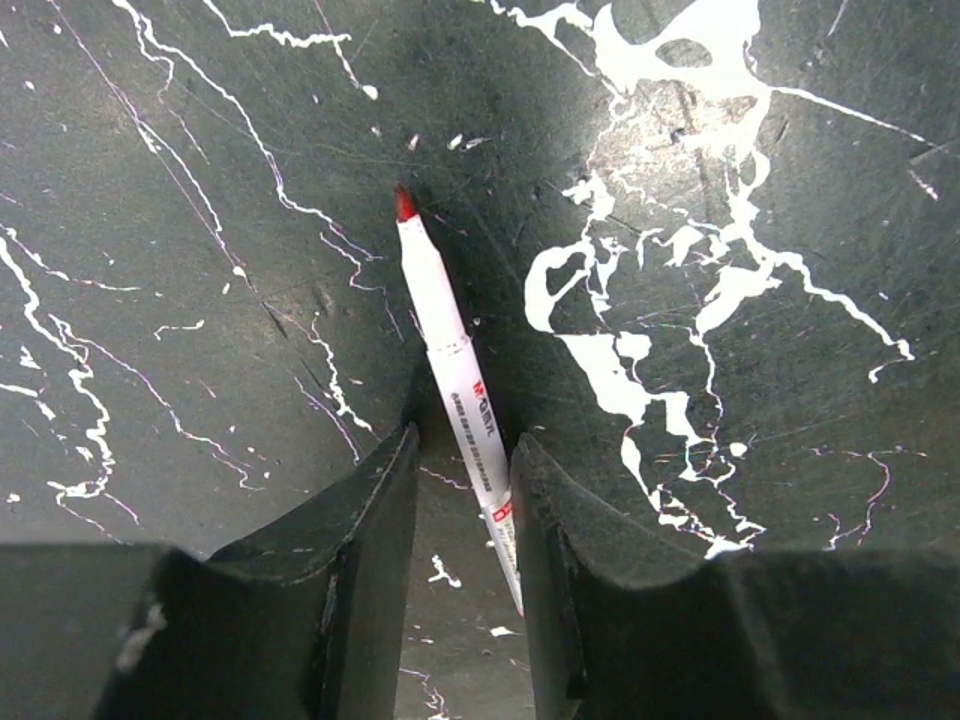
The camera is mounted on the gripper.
distance, fingertips to the red-tipped pen near (x=450, y=360)	2.9 cm.
